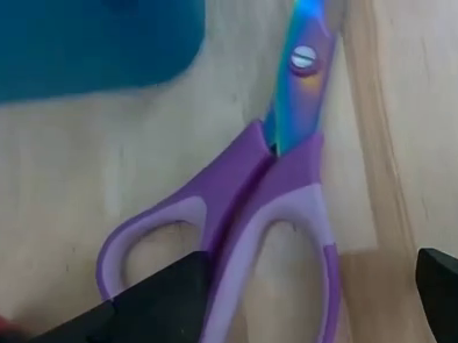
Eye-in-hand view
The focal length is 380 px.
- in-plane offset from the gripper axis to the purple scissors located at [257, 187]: 1.9 cm left, 2.2 cm up
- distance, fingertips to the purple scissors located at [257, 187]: 3.0 cm
